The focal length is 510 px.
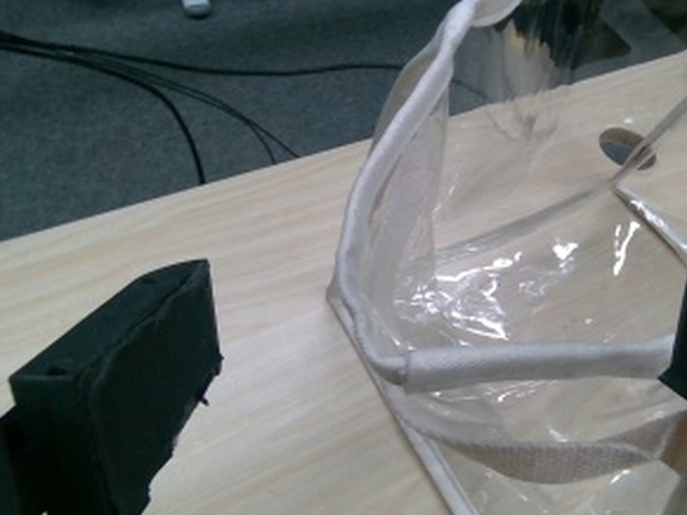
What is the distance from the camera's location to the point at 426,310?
1.043 feet

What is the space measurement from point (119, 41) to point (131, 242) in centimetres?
130.5

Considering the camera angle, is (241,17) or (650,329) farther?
(241,17)

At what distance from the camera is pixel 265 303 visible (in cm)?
31.9

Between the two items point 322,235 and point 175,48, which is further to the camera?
point 175,48

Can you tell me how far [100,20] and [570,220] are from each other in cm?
151.2

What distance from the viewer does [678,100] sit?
17.64 inches

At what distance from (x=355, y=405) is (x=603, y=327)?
16.9 centimetres

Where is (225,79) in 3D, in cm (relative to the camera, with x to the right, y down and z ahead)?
(-30.1, -46.2, 136.6)

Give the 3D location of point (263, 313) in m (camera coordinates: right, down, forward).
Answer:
(-0.047, 0.033, 0.316)

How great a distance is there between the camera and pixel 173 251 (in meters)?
0.34

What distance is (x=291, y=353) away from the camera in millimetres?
302

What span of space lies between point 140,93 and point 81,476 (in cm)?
140.8

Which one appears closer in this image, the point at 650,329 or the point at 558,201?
the point at 650,329

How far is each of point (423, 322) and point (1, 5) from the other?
166.7 centimetres

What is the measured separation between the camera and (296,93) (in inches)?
53.19

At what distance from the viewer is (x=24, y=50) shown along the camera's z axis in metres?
1.38

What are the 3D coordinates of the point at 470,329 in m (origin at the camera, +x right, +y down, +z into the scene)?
(0.080, 0.045, 0.313)

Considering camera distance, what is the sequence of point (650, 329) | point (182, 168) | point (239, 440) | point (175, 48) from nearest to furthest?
1. point (239, 440)
2. point (650, 329)
3. point (182, 168)
4. point (175, 48)

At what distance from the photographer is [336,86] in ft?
4.51

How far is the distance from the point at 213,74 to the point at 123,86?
0.22 meters

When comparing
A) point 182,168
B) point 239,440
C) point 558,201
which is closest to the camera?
point 239,440

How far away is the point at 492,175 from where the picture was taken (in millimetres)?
382
